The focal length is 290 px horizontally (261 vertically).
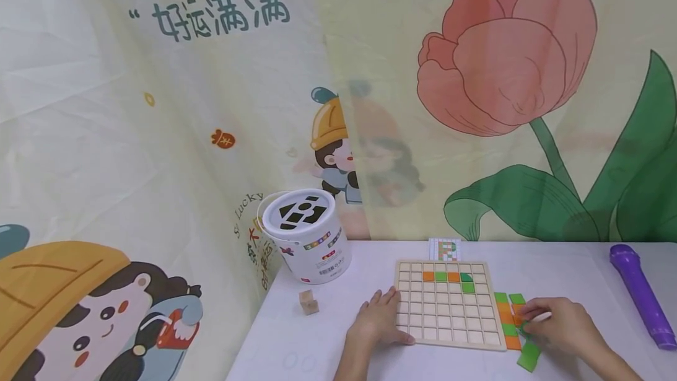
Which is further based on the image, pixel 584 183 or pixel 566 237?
pixel 566 237

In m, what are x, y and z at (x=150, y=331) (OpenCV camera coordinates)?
(-0.301, 0.250, 0.505)

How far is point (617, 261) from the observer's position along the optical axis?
0.609m

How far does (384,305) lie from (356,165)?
34.9 centimetres

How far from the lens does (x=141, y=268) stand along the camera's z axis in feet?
1.636

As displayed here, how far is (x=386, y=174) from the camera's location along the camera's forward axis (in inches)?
27.47

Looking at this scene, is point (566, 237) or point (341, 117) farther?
point (566, 237)

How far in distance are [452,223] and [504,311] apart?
24.2cm

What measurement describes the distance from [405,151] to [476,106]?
0.175 m

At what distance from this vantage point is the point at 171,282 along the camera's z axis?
545 mm

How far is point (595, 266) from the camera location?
24.92 inches

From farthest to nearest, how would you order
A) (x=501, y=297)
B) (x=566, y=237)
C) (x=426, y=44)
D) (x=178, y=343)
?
(x=566, y=237) > (x=501, y=297) > (x=178, y=343) > (x=426, y=44)

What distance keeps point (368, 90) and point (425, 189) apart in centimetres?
29.7

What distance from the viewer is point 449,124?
0.573m

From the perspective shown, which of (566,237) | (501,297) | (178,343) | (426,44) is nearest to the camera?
(426,44)

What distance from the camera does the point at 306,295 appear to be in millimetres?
692

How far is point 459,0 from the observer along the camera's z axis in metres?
0.434

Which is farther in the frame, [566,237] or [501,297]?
[566,237]

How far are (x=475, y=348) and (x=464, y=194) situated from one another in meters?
0.353

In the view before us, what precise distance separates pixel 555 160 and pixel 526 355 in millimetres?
430

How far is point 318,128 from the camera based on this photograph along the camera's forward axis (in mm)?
668

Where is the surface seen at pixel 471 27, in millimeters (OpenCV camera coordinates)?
(219, -300, 455)

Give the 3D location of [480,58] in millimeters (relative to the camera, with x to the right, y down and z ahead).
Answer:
(249, -256, 483)
